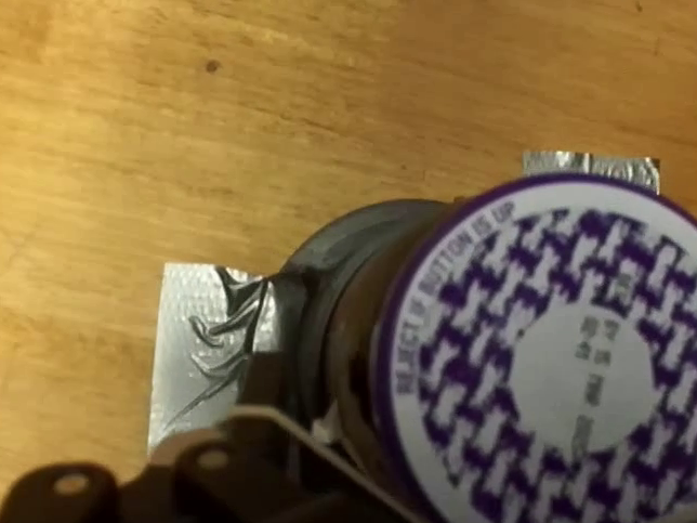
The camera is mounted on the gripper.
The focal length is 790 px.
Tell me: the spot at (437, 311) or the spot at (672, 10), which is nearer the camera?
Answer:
the spot at (437, 311)
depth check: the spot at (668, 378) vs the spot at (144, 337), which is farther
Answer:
the spot at (144, 337)
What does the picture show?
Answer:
A jar with a purple-and-white patterned lid sits in a dark round holder stuck to a wooden surface with silver tape, with part of a dark gripper at the lower left.
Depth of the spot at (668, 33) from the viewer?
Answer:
0.277 metres
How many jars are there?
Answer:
One jar
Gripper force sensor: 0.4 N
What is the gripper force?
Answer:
0.4 N
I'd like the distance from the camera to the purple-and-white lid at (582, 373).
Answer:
0.119 metres
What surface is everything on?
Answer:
A light brown wooden surface
